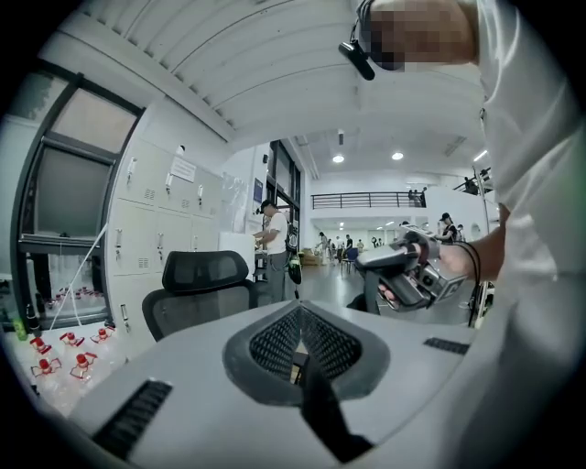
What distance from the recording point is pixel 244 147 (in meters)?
1.84

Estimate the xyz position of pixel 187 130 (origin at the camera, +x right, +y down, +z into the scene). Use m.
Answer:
(-1.246, -1.209, 1.133)

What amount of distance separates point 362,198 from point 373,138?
237.3cm

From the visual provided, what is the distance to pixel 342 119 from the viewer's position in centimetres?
130.1

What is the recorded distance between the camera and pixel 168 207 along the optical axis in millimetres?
769

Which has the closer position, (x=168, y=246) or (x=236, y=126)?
(x=168, y=246)

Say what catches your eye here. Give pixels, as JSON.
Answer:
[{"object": "black strap", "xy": [323, 422]}]

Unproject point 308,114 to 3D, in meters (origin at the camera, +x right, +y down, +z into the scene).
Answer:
(0.167, -1.507, 1.402)

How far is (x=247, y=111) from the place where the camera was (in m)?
1.42

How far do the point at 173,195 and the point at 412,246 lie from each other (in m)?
1.28

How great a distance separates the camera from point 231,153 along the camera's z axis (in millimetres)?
1880

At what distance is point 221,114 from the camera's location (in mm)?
1413

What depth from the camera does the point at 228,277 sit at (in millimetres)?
566

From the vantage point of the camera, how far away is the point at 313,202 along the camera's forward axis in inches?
227.70

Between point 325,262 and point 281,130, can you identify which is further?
point 325,262

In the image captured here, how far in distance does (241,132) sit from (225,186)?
3.408 feet

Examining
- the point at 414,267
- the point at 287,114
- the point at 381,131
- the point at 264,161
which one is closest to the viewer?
the point at 414,267

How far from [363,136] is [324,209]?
319.5cm
